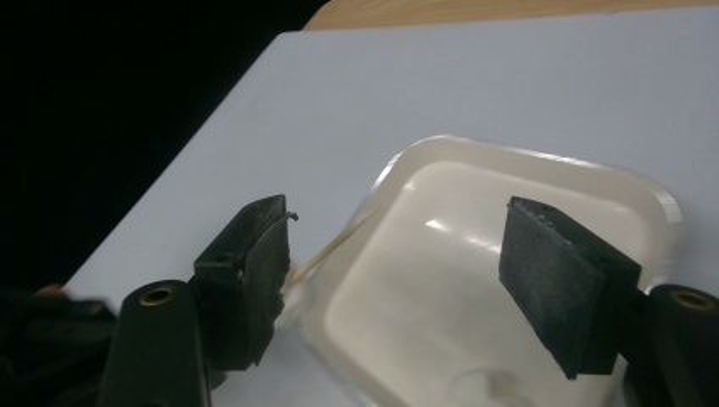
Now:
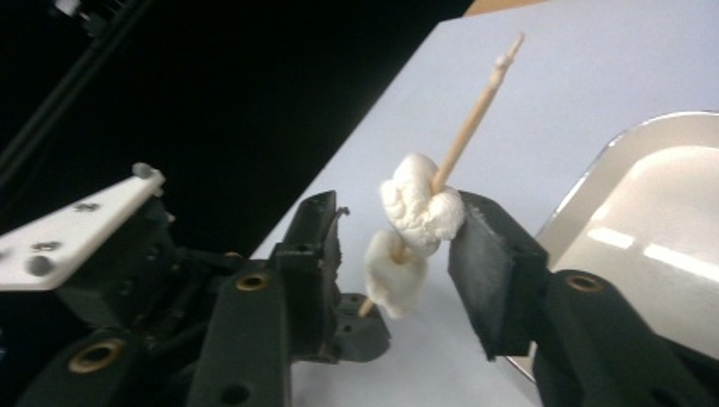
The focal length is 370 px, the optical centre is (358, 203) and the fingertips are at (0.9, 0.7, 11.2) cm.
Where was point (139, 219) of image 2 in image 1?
out of view
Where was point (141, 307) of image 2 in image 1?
out of view
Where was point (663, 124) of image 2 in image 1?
[429, 144]
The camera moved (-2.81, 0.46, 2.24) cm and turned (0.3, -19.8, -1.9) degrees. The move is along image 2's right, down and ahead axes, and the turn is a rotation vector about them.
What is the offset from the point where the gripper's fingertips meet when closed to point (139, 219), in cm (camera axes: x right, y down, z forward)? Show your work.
In image 1: out of view, so can't triangulate
Depth by eye ≈ 16.2 cm
Right of the camera = (x - centre x) × depth / focal length = (139 - 358) × 16.2 / 370 = -9.6 cm
Down from the camera = (y - centre y) × depth / focal length = (219 - 203) × 16.2 / 370 = 0.7 cm
Offset = (right, down, depth) - fingertips = (-9.6, 0.7, 16.2) - (0.9, 0.7, 11.2) = (-10.5, 0.0, 5.0) cm
Between the fingers? no
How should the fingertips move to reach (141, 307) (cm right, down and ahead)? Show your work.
In image 1: out of view, so can't triangulate
Depth by eye ≈ 16.4 cm
Right of the camera = (x - centre x) × depth / focal length = (141 - 358) × 16.4 / 370 = -9.6 cm
Down from the camera = (y - centre y) × depth / focal length = (307 - 203) × 16.4 / 370 = 4.6 cm
Offset = (right, down, depth) - fingertips = (-9.6, 4.6, 16.4) - (0.9, 0.7, 11.2) = (-10.5, 3.9, 5.2) cm
Between the fingers? no
